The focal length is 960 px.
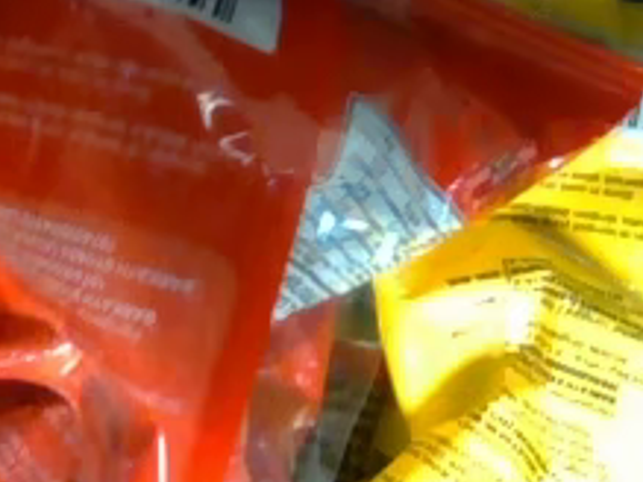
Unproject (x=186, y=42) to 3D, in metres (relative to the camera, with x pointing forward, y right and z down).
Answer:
(0.111, -0.016, -0.023)

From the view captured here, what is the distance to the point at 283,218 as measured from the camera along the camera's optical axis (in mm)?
120

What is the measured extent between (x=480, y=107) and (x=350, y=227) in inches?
0.87

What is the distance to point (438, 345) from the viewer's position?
0.16 metres

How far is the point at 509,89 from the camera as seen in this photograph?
5.05 inches

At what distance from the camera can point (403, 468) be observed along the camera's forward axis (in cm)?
16.3

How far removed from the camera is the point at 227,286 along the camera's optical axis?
121mm

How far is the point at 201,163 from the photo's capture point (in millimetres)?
115

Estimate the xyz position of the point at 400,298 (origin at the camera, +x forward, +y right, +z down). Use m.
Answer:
(0.160, 0.012, 0.009)

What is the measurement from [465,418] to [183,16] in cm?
8.4

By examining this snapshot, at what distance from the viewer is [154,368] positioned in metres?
0.12

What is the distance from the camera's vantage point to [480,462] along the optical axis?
162 millimetres

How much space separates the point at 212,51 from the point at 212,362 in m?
0.04

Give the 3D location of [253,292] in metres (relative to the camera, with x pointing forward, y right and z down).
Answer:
(0.122, -0.009, 0.007)

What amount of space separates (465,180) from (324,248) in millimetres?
20

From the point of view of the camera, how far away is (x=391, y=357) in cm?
16.2

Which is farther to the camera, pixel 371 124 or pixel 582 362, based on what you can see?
pixel 582 362

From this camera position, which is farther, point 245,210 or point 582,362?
point 582,362

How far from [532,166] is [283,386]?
46 millimetres

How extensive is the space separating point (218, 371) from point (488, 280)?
0.05m
